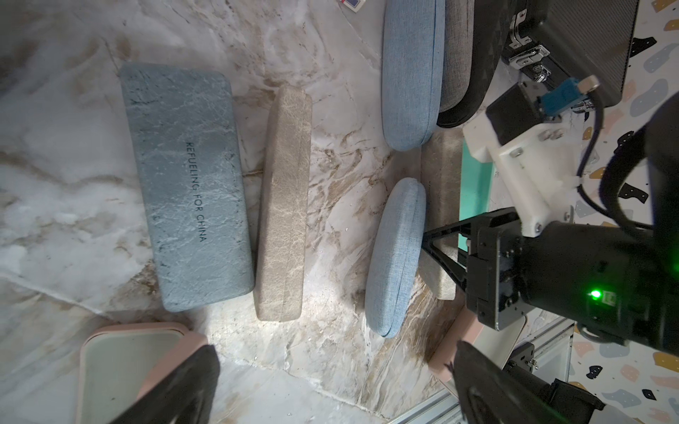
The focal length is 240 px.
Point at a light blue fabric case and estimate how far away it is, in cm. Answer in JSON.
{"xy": [396, 257], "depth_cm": 22.9}
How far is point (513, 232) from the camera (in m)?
0.155
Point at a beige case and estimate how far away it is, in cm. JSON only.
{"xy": [283, 206], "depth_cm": 16.8}
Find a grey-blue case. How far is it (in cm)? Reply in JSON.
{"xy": [187, 191], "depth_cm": 16.9}
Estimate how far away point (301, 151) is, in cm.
17.0
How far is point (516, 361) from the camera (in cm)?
45.9
